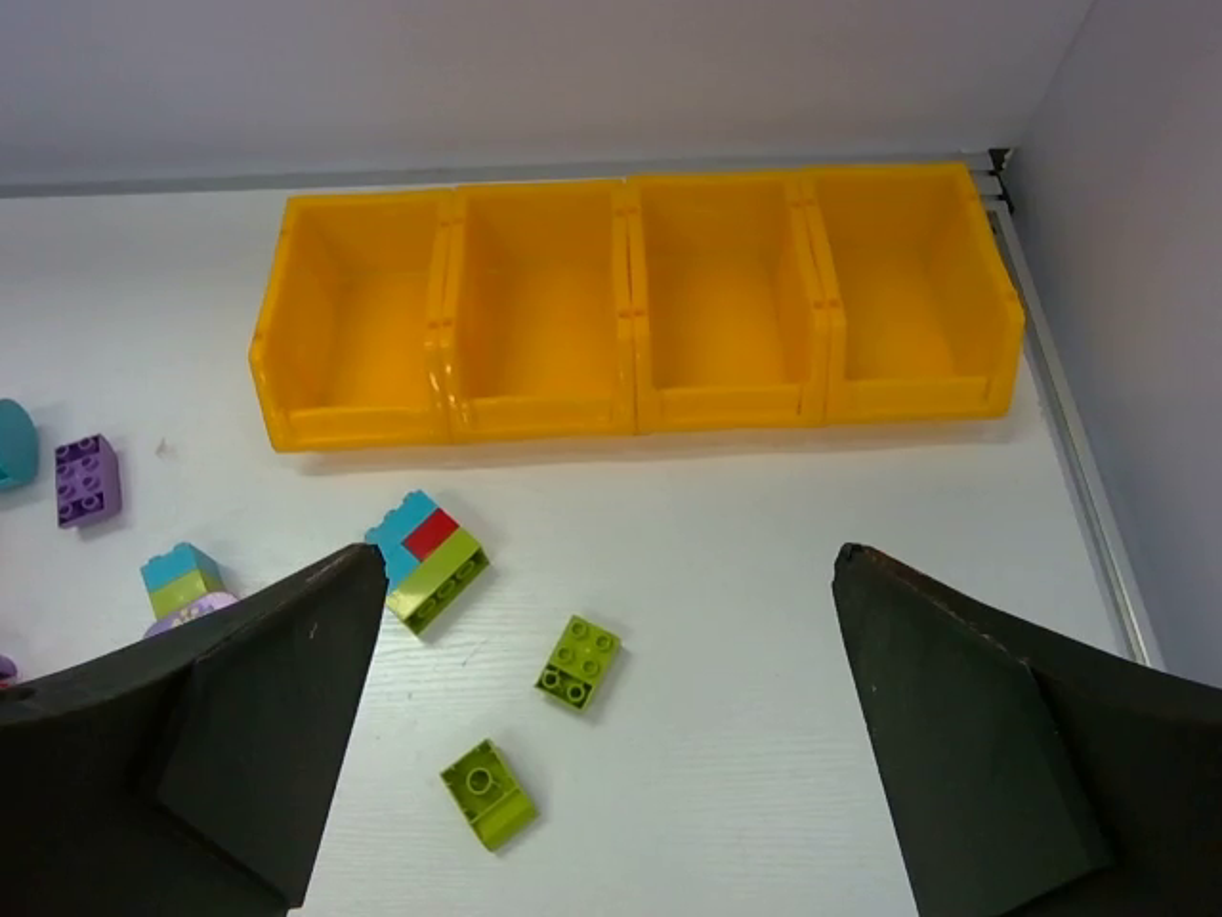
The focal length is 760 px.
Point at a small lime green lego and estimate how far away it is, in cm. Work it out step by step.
Position in the image: (489, 797)
Edges: (464, 758), (513, 833)
Apparent size = √((513 - 464)² + (833 - 758)²) = 90 px
Real size ≈ 4.7 cm
Depth = focal length · real size / apparent size = 760 · 4.7 / 90 = 39.7 cm
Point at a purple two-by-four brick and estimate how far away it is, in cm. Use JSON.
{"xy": [86, 467], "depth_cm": 49.5}
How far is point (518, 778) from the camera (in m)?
0.415
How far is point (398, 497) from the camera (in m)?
0.501
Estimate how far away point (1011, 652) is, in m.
0.087
